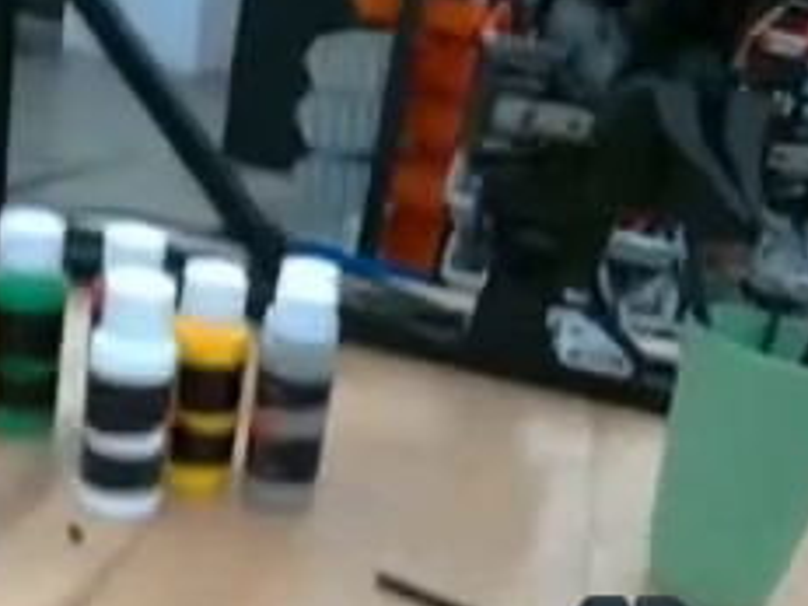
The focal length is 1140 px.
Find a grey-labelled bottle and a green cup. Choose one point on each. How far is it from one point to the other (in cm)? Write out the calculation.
Grey-labelled bottle: at (295, 366), depth ≈ 49.0 cm
Green cup: at (764, 418), depth ≈ 47.1 cm
Gap in the image plane ≈ 19.9 cm
Depth gap = 49.0 - 47.1 = 1.9 cm
Total distance = √(gap in the image plane² + depth gap²) = √(19.9² + 1.9²) = 20.0 cm
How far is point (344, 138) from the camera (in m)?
2.67
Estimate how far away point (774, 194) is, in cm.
52.4
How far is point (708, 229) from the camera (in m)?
0.44
